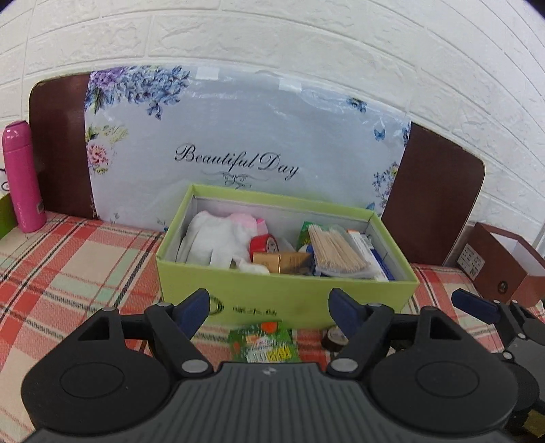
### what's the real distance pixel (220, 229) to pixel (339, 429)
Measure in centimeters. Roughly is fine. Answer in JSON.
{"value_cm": 26}

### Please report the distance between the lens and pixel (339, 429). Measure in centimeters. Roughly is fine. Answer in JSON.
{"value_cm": 4}

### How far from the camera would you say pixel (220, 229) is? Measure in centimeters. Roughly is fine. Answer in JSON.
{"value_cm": 28}

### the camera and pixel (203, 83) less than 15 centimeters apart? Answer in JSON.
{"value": false}

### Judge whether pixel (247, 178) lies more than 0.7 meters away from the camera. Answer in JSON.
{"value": false}

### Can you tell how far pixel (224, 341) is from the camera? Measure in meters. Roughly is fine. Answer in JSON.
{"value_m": 0.25}

